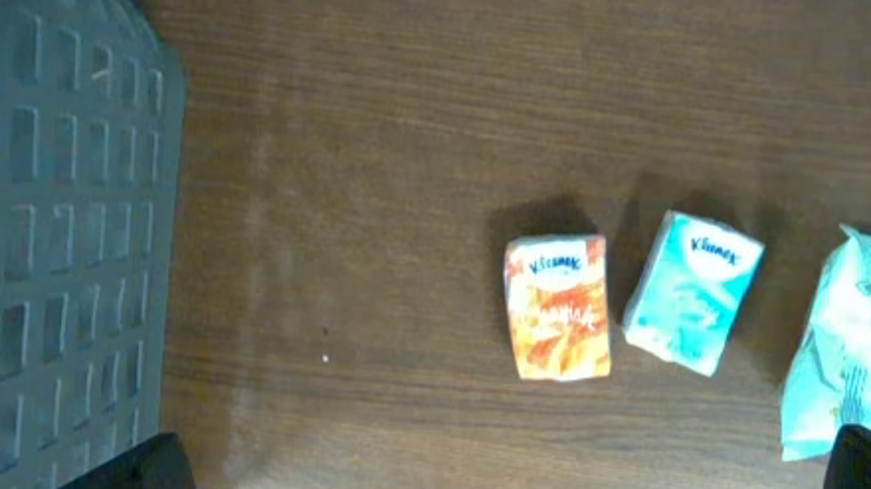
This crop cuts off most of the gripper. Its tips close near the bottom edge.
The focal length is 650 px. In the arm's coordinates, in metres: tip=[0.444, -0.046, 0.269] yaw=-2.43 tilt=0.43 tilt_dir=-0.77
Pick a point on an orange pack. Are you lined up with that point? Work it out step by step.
Orange pack: at (555, 266)
Spot straight below the gripper: (531, 290)
Gap right in the picture ≈ 0.012 m
Gap up in the picture ≈ 0.014 m
Picture right, in the arm's axes = (cos(yaw), sin(yaw)) = (cos(-2.43), sin(-2.43)) = (-0.757, -0.653)
Picture up, in the arm's axes = (-sin(yaw), cos(yaw)) = (0.653, -0.757)
Move = gap right · picture right + gap up · picture up = 0.012 · (-0.757, -0.653) + 0.014 · (0.653, -0.757) = (0.000, -0.018) m
New position = tip + move = (0.444, -0.046) + (0.000, -0.018) = (0.444, -0.064) m
Distance to move = √(0.000² + (-0.018)²) = 0.018 m
Lined up (within 0.02 m)? 0.018 < 0.02, so yes
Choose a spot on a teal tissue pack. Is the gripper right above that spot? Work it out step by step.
Teal tissue pack: at (703, 260)
Spot straight below the gripper: (531, 290)
Gap right in the picture ≈ 0.089 m
Gap up in the picture ≈ 0.018 m
Picture right, in the arm's axes = (cos(yaw), sin(yaw)) = (cos(-2.43), sin(-2.43)) = (-0.757, -0.653)
Picture up, in the arm's axes = (-sin(yaw), cos(yaw)) = (0.653, -0.757)
Move = gap right · picture right + gap up · picture up = 0.089 · (-0.757, -0.653) + 0.018 · (0.653, -0.757) = (-0.056, -0.072) m
New position = tip + move = (0.444, -0.046) + (-0.056, -0.072) = (0.388, -0.118) m
Distance to move = √((-0.056)² + (-0.072)²) = 0.091 m
Lined up (within 0.02 m)? 0.091 ≥ 0.02, so no
